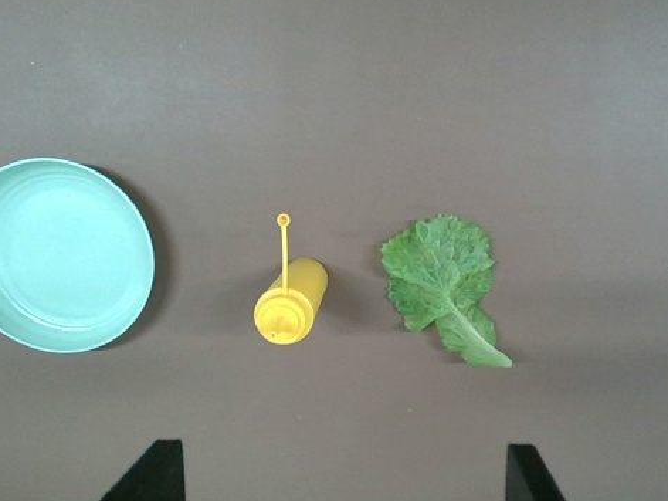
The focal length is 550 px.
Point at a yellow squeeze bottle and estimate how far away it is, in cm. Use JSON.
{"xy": [287, 310], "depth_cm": 42.3}
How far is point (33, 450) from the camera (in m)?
0.61
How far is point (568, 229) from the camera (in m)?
0.56
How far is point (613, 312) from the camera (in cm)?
57.9
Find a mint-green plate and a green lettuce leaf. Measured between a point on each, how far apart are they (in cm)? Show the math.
Mint-green plate: at (53, 246), depth ≈ 56.2 cm
Green lettuce leaf: at (437, 261), depth ≈ 55.4 cm
Difference across the image ≈ 39.6 cm
Depth difference = 56.2 - 55.4 = 0.8 cm
Distance = sqrt(difference across the image^2 + depth difference^2) = sqrt(39.6^2 + 0.8^2) = 39.6 cm
